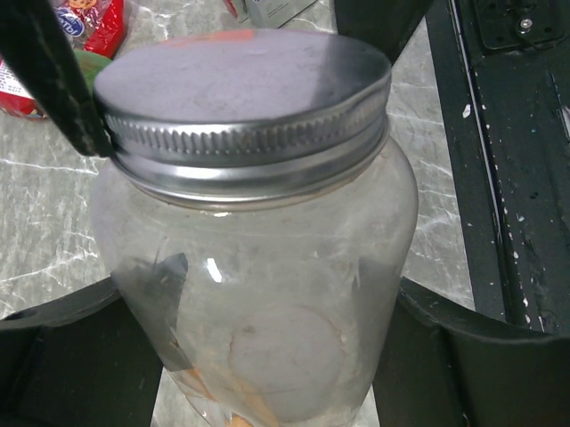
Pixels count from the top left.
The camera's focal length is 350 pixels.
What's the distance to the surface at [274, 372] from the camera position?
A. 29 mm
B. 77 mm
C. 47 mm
B.
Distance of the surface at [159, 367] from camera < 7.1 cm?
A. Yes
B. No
B.
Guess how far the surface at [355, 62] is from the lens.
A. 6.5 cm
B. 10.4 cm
A.
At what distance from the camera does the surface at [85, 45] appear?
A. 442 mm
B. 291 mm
A.
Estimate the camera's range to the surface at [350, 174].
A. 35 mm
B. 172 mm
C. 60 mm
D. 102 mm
C.
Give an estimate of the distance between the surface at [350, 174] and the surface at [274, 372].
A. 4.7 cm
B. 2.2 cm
A.
